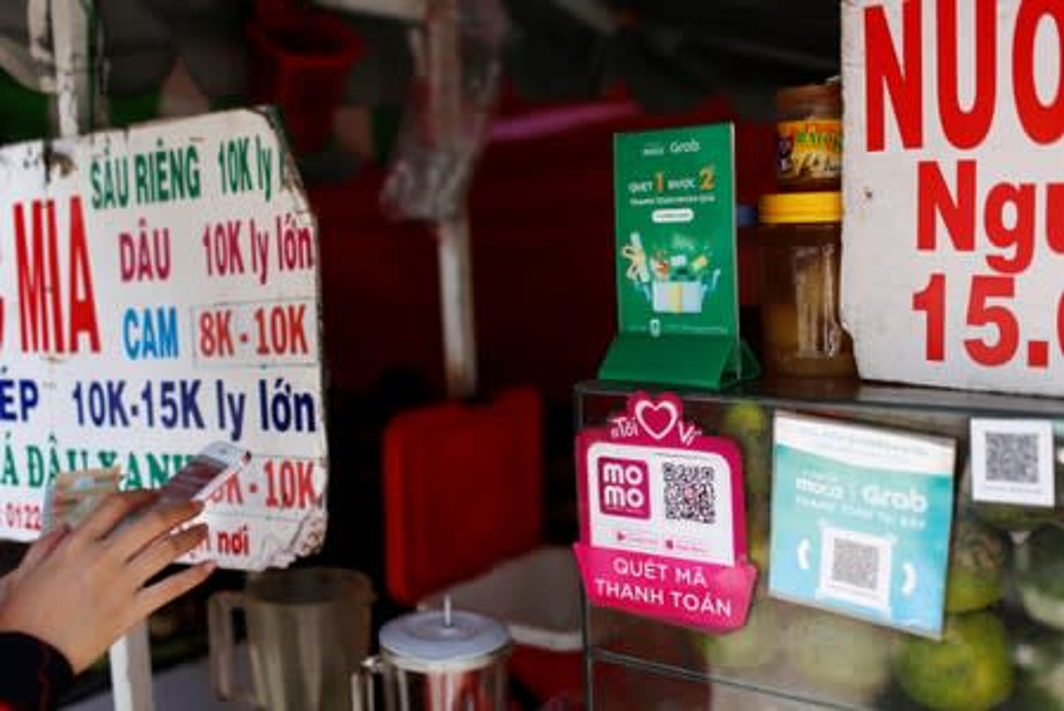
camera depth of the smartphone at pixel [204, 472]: 1.5 meters
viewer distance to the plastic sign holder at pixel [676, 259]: 1.4 meters
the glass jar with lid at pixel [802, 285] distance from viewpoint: 1.5 meters
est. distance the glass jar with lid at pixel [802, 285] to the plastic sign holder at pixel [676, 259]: 0.1 meters
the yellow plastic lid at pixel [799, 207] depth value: 1.4 meters
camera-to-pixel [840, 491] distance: 1.3 meters
